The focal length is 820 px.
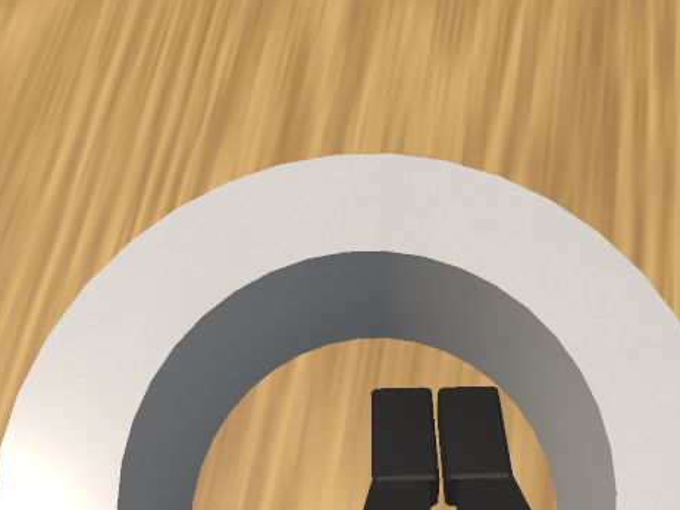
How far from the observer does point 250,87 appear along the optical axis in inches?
8.37

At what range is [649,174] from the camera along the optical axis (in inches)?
7.71

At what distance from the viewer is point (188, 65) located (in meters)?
0.22

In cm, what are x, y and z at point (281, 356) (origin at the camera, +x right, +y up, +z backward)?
(-1.3, -2.2, -17.7)

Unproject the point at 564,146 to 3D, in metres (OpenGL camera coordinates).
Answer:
(0.056, 0.027, -0.200)

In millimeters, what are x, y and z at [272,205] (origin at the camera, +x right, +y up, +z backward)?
(-12, 9, -144)

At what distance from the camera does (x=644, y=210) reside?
19.2cm

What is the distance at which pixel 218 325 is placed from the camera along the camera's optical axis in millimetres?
144

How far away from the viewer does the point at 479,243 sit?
13.9 centimetres

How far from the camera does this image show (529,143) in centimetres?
20.1

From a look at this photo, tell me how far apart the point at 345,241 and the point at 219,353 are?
0.03 meters

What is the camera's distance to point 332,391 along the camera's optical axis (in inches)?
7.05

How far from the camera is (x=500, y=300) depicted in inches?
5.49
